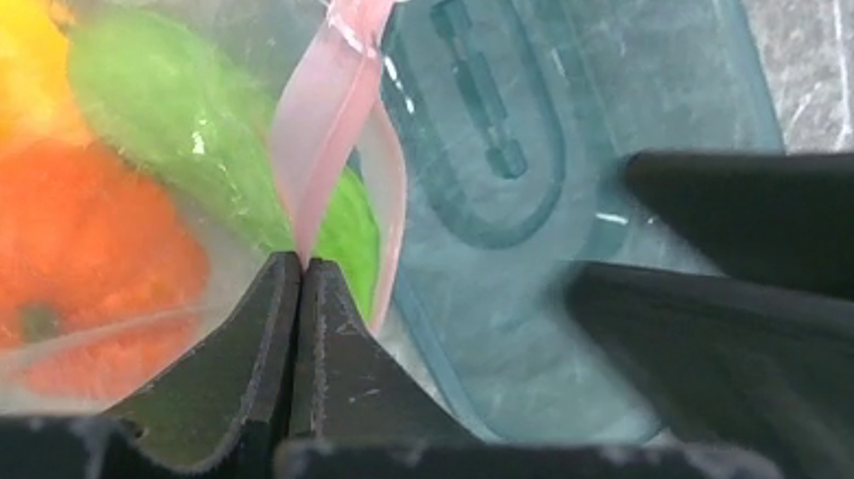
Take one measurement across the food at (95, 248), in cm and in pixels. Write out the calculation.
True size ~ 6.4 cm
Edge pixels: (10, 351), (151, 181)
Size in pixels = sqrt((151 - 10)**2 + (351 - 181)**2) = 221 px
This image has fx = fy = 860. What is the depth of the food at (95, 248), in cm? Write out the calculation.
Depth = focal length * true size / size in pixels = 860 * 6.4 / 221 = 24.9 cm
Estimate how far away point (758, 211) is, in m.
0.214
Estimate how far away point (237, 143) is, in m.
0.254
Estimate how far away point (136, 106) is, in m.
0.255
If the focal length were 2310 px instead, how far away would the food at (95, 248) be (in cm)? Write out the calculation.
Depth = focal length * true size / size in pixels = 2310 * 6.4 / 221 = 66.9 cm
